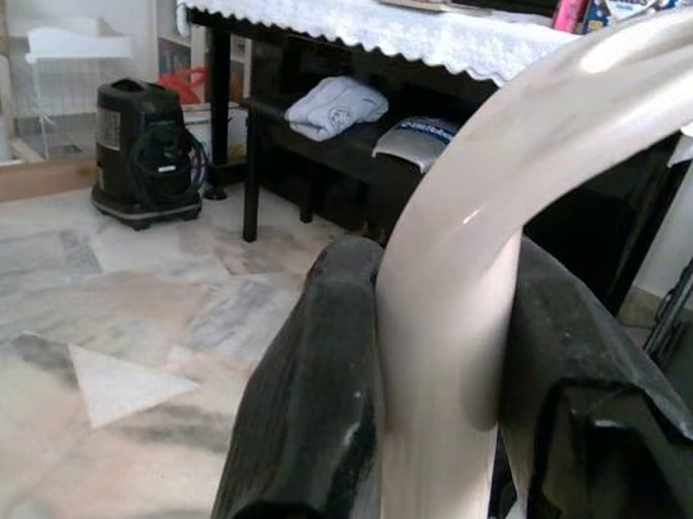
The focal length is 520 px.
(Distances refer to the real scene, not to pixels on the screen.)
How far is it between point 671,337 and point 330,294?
3.049 ft

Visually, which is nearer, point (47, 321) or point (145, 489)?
point (145, 489)

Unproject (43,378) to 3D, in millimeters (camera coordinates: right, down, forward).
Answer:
(-601, 236, 1027)

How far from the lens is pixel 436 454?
80mm

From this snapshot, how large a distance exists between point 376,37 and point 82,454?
1.049m

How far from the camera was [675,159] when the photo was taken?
0.853 metres

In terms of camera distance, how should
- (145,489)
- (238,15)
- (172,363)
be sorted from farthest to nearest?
(238,15) > (172,363) > (145,489)

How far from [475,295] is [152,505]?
37.17 inches

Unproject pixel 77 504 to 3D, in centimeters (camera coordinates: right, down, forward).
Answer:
(-43.4, 39.5, 83.8)

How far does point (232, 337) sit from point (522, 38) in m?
0.897

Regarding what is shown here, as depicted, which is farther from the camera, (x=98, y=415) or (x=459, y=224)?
(x=98, y=415)

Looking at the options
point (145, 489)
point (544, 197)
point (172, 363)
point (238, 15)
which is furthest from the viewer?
point (238, 15)

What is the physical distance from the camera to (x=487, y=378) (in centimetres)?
7.4

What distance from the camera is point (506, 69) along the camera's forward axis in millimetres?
1033

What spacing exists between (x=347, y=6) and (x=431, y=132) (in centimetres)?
36.8

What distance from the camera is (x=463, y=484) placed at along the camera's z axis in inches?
3.41

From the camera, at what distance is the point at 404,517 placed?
90 millimetres

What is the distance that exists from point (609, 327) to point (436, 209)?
1.03 inches

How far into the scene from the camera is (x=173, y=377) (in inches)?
42.46

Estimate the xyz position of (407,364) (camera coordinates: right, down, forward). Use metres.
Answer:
(0.008, 0.015, 0.073)

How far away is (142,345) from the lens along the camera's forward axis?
114.4cm

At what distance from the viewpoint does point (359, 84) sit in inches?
51.08

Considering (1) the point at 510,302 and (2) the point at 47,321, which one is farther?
(2) the point at 47,321
